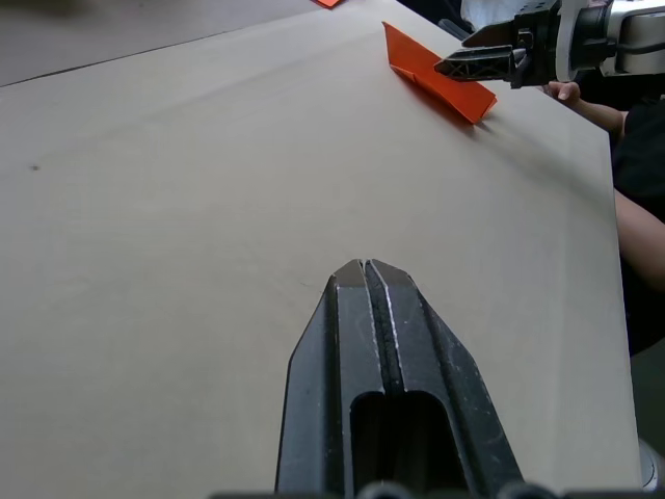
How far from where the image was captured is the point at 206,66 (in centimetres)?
30.8

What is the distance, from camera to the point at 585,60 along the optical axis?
353 mm

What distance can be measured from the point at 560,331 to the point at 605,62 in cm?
24.9

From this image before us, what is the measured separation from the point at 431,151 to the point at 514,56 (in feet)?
0.41

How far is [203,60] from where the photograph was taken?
311 mm

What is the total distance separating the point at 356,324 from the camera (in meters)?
0.07

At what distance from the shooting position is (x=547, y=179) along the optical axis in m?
0.41

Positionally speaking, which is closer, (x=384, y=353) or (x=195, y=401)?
(x=384, y=353)

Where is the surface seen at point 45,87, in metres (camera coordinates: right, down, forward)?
(-0.162, -0.090, 0.228)

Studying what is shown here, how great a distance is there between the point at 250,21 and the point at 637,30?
33.4 centimetres

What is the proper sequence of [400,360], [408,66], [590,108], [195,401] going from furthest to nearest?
[590,108] > [408,66] > [195,401] > [400,360]

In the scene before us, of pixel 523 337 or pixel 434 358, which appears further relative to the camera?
pixel 523 337

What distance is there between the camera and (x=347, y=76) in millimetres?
391

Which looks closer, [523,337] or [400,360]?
[400,360]

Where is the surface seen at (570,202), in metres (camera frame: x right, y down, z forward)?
(0.230, -0.044, 0.391)

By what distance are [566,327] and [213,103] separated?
0.28m

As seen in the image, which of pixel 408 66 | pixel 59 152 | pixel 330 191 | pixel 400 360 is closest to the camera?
pixel 400 360

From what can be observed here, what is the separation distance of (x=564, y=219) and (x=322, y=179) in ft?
0.76

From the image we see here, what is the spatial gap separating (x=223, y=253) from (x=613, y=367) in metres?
0.24

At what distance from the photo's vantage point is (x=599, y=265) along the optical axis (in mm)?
329

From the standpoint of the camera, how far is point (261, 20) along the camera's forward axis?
40.3 centimetres

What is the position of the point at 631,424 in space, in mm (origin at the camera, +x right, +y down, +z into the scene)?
(167, 98, 224)

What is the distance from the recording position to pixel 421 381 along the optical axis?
2.41 inches
